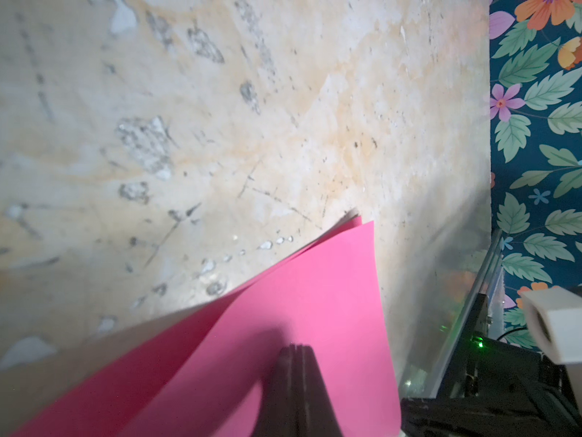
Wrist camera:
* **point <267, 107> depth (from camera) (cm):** 8.9
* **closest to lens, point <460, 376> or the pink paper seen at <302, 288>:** pink paper seen at <302, 288>
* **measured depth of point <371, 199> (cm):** 14.0
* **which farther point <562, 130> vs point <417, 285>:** point <562, 130>
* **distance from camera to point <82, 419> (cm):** 5.8
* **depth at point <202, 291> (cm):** 7.5
